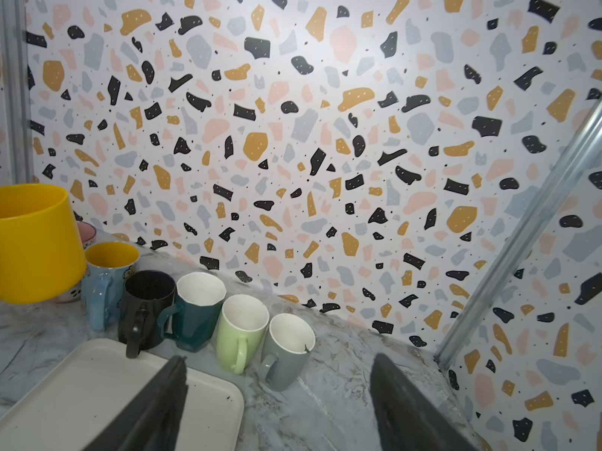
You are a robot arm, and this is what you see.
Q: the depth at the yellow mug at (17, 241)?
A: 20.2 centimeters
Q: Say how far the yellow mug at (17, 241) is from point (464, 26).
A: 74.2 centimeters
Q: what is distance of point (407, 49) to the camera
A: 52.6 centimeters
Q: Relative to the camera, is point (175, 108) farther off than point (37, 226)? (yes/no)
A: Yes
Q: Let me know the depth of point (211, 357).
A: 44.4 centimeters
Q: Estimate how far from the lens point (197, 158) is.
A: 60.2 centimeters
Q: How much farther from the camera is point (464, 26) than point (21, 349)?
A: 17.5 centimeters
